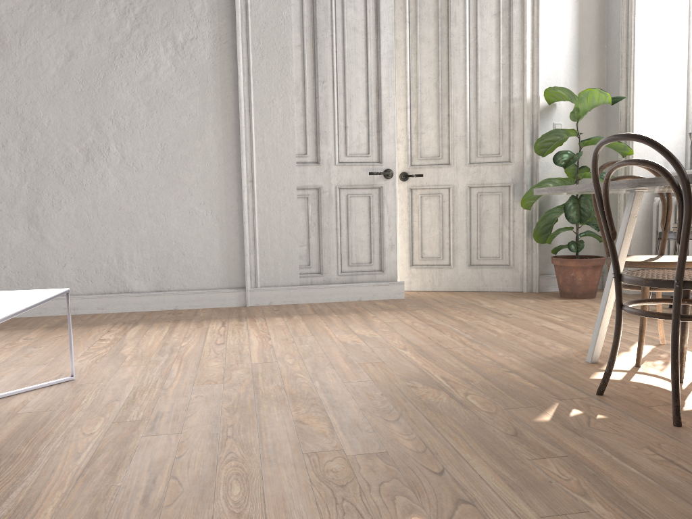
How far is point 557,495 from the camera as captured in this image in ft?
4.70

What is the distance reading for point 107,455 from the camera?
1.74m

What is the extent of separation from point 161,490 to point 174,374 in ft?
3.79

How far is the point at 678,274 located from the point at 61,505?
185 cm

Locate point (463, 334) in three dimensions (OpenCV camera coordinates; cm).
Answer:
(65, 39, 332)

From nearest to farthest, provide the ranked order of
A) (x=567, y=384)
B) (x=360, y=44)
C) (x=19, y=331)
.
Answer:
1. (x=567, y=384)
2. (x=19, y=331)
3. (x=360, y=44)

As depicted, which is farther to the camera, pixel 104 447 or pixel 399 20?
pixel 399 20

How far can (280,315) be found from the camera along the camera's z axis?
4.11 m

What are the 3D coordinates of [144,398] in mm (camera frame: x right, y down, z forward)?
(-768, 509, 2282)

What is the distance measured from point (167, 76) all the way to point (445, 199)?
240 centimetres

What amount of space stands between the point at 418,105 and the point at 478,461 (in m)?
3.90

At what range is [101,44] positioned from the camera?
13.9ft

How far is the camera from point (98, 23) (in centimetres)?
423

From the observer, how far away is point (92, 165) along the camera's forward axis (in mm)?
4294

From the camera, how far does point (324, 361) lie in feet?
9.13

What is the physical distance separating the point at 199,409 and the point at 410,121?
3.58 meters

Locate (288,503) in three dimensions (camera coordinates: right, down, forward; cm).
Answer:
(-14, 57, 143)

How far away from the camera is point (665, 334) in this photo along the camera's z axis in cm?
322

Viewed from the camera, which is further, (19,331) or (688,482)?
(19,331)

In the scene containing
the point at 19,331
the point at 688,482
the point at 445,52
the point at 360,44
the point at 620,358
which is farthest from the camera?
the point at 445,52

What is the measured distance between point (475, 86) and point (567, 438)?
12.3 feet

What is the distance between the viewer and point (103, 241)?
4.35 meters

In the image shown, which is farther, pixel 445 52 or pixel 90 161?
pixel 445 52
